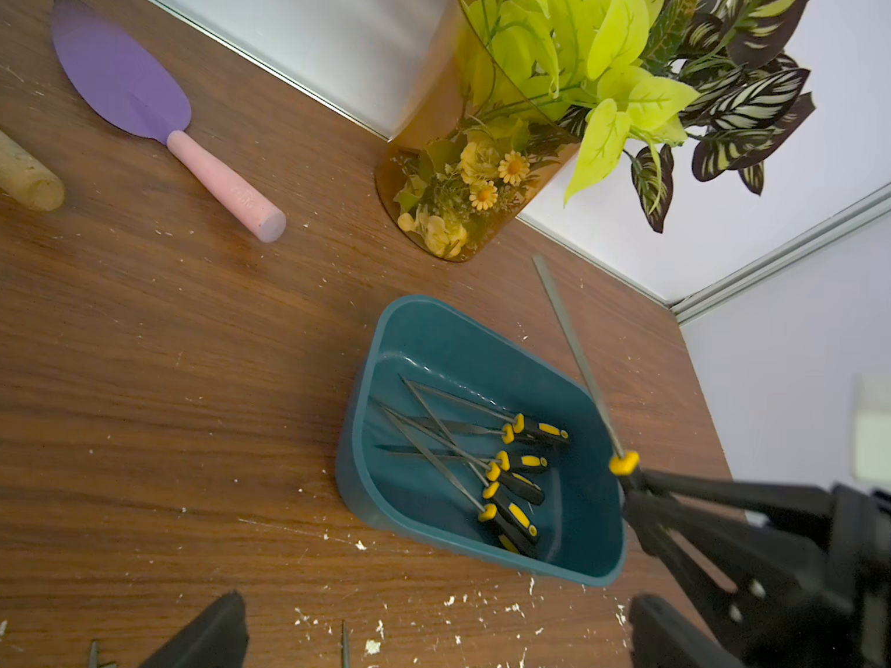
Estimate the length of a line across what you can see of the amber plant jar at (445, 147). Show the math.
True span ≈ 15.9 cm
Endpoints: (386, 208), (510, 81)
Span in pixels = √((510 − 386)² + (208 − 81)²) = 177 px
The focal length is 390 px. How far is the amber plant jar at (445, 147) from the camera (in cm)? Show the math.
Depth = focal length × true span ÷ span in pixels = 390 × 15.9 ÷ 177 = 35.0 cm
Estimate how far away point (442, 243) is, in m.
0.412
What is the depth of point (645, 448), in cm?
52.3
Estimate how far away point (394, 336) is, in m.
0.320
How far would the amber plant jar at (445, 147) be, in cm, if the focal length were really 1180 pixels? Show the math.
Depth = focal length × true span ÷ span in pixels = 1180 × 15.9 ÷ 177 = 106.0 cm
